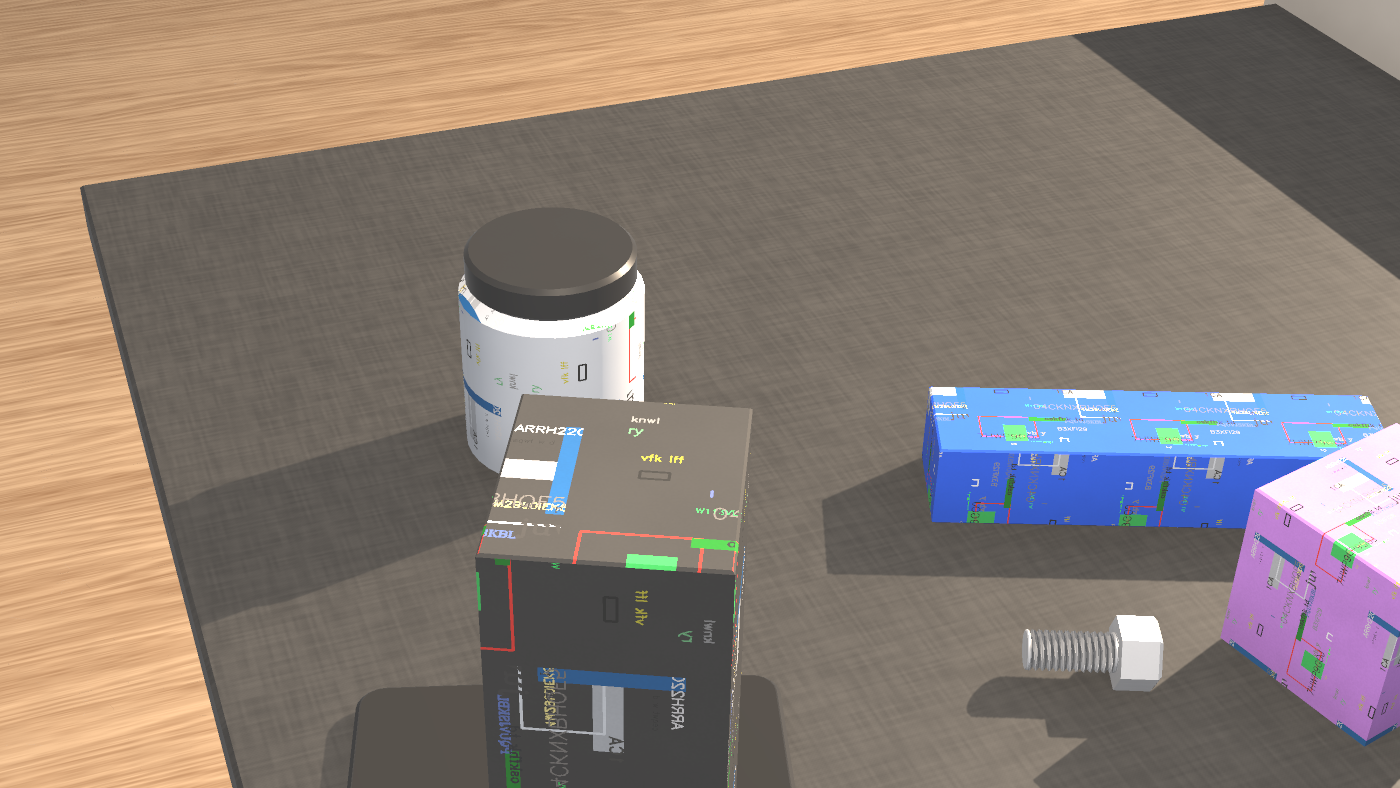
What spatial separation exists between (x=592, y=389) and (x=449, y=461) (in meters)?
0.085

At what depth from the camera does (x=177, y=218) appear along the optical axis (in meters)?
1.000

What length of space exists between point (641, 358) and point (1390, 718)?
0.329 metres

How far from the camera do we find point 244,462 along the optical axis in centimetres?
82.3

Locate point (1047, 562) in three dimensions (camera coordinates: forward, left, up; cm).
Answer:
(77.8, -14.3, -6.9)

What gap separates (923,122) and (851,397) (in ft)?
0.967

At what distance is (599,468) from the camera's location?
1.638 feet

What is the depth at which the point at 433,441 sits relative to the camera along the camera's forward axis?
839 mm

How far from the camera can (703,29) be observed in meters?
2.771

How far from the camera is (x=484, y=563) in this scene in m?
0.470

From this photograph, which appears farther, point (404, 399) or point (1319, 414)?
point (404, 399)

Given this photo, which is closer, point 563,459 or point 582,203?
point 563,459

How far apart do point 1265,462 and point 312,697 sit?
39.4 cm

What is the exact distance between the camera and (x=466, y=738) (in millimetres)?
676

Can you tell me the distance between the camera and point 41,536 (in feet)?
5.808

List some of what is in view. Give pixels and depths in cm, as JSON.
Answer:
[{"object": "box", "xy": [1123, 453], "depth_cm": 77.7}, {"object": "bolt", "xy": [1108, 651], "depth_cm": 70.9}]

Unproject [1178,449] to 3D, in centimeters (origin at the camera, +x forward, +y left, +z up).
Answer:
(78.0, -19.8, -2.3)

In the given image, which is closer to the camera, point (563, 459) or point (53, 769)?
point (563, 459)
